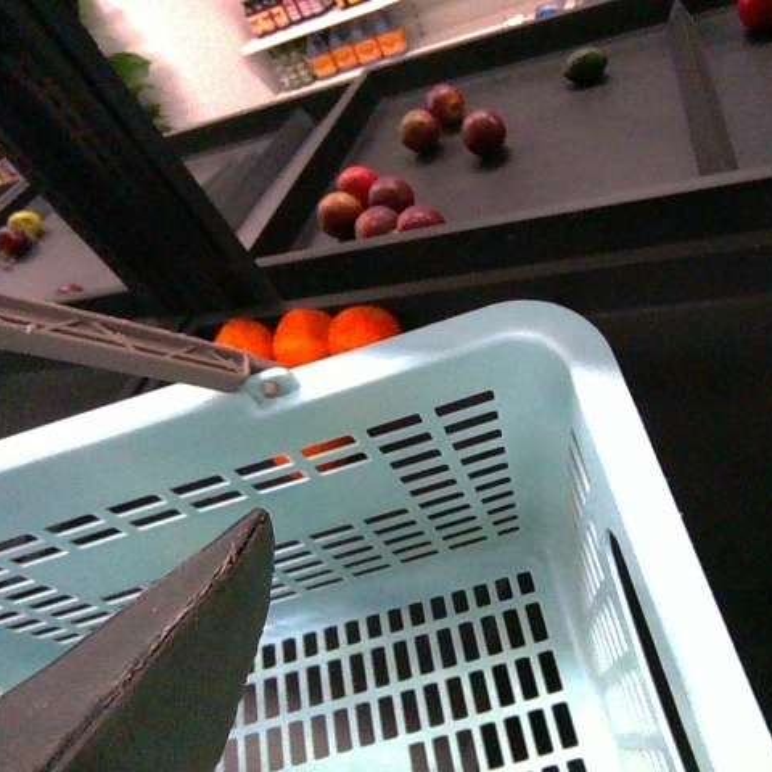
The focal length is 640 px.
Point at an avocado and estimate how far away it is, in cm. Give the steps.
Position in the image: (586, 65)
Endpoints: (565, 67), (605, 67)
Size in pixels = 605 - 565 = 40 px
Physical size ~ 7.4 cm
Distance from the camera = focal length * physical size / size in pixels = 640 * 7.4 / 40 = 118.4 cm
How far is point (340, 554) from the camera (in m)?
0.353
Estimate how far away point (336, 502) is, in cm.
31.0
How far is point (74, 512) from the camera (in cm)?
27.9
